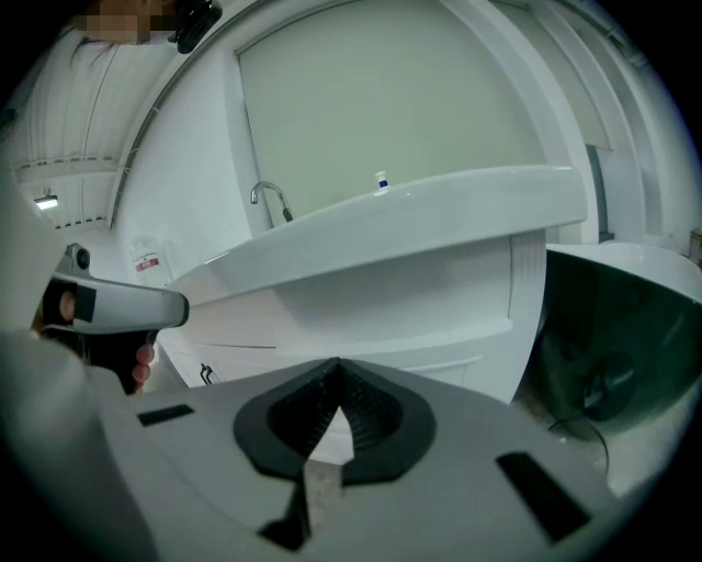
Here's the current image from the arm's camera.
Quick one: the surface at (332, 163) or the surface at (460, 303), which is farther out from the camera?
The surface at (332, 163) lies farther out.
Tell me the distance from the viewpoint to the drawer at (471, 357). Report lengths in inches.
Maybe 5.7 in.
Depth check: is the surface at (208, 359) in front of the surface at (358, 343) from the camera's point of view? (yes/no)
No.
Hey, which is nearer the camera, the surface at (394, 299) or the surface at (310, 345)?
The surface at (394, 299) is closer.
